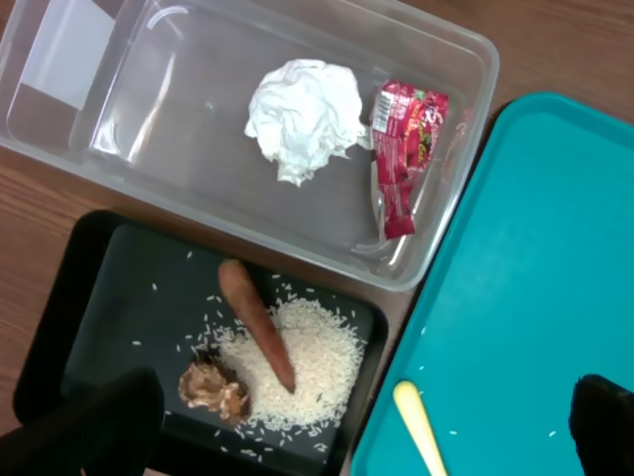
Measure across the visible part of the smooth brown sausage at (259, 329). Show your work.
True size ~ 12.6 cm
Opposite edges: (223, 261), (293, 391)
Size in pixels = sqrt((293 - 223)**2 + (391 - 261)**2) = 148 px
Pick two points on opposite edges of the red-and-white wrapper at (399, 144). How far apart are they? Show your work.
True size ~ 12.0 cm
Opposite edges: (379, 223), (415, 88)
Size in pixels = sqrt((415 - 379)**2 + (223 - 88)**2) = 140 px
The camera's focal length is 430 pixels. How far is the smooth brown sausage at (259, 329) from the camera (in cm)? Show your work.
Distance = focal length * true size / size in pixels = 430 * 12.6 / 148 = 36.6 cm
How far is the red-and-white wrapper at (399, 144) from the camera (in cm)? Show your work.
Distance = focal length * true size / size in pixels = 430 * 12.0 / 140 = 36.9 cm
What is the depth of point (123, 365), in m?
0.381
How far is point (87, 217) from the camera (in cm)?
35.2
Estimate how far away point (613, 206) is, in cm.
39.8
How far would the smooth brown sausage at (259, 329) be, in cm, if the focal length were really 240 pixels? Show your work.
Distance = focal length * true size / size in pixels = 240 * 12.6 / 148 = 20.4 cm
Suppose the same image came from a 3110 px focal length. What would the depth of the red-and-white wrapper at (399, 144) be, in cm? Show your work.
Distance = focal length * true size / size in pixels = 3110 * 12.0 / 140 = 266.6 cm
